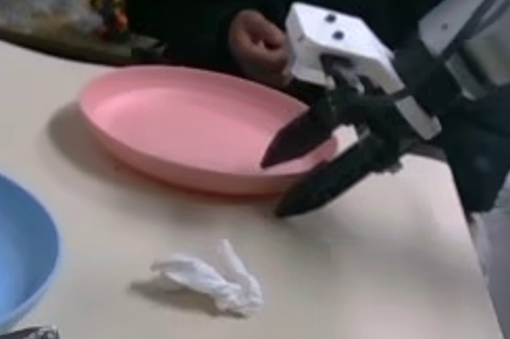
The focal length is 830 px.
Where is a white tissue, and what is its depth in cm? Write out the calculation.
Pixel: (225, 281)
Edges: (172, 256), (261, 291)
Size in the image = √((261 - 172)² + (291 - 256)²) = 96 px
True size ≈ 5.1 cm
Depth = focal length × true size / size in the image = 830 × 5.1 / 96 = 44.1 cm
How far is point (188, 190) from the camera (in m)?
0.54
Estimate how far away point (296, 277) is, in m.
0.48
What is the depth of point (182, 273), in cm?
42.7
